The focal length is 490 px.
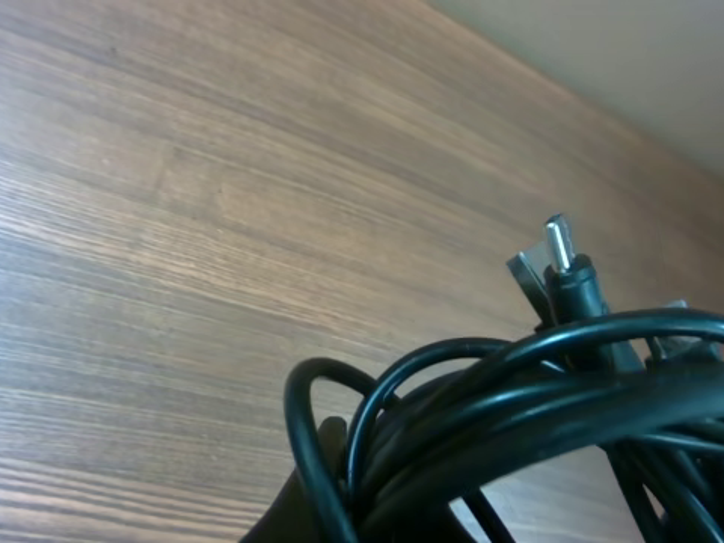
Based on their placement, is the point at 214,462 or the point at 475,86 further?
the point at 475,86

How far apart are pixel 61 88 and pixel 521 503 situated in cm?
47.0

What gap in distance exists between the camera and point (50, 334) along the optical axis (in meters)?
0.290

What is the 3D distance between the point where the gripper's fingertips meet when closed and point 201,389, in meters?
0.251

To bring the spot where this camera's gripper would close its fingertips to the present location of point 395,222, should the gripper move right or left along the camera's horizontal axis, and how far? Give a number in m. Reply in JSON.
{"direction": "right", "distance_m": 0.030}

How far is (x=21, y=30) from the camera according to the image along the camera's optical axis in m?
0.332

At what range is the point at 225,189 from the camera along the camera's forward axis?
366mm

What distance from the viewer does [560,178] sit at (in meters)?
0.552

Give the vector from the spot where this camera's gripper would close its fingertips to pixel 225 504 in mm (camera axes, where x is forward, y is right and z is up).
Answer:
(211, -86, -112)

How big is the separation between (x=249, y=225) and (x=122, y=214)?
0.280 feet

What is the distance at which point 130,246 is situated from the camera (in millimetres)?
324

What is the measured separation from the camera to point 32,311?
28.9 centimetres

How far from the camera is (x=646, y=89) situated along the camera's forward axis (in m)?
0.612

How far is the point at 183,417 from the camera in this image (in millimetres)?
310

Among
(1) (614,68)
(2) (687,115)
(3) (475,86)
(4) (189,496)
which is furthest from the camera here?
(2) (687,115)

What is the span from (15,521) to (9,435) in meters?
0.045

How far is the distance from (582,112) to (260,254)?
47.2 cm

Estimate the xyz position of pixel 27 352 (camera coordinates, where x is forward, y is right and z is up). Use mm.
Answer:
(283, -193, -47)

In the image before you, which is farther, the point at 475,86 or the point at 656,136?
the point at 656,136

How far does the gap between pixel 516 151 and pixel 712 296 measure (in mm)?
348

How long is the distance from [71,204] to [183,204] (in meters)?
0.069

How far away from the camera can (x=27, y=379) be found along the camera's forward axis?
10.98 inches

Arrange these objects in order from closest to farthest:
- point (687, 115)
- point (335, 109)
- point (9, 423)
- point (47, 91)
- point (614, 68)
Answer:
point (9, 423), point (47, 91), point (335, 109), point (614, 68), point (687, 115)

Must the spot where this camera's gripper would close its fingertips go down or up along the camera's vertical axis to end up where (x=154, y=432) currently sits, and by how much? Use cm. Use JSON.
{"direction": "down", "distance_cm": 6.5}

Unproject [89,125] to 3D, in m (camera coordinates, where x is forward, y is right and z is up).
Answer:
(0.334, -0.186, 0.099)

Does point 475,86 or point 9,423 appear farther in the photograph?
point 475,86

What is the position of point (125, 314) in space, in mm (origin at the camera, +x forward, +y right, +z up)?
(312, -150, -27)
